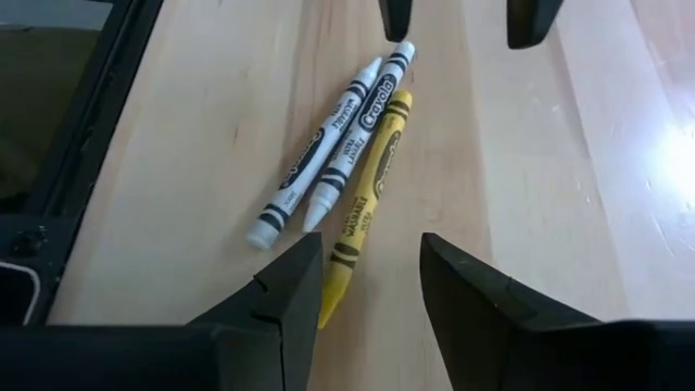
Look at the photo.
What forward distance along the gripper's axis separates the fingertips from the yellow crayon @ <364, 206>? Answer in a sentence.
Measured along the approach axis, the fingertips are short of the yellow crayon @ <364, 206> by 15mm.
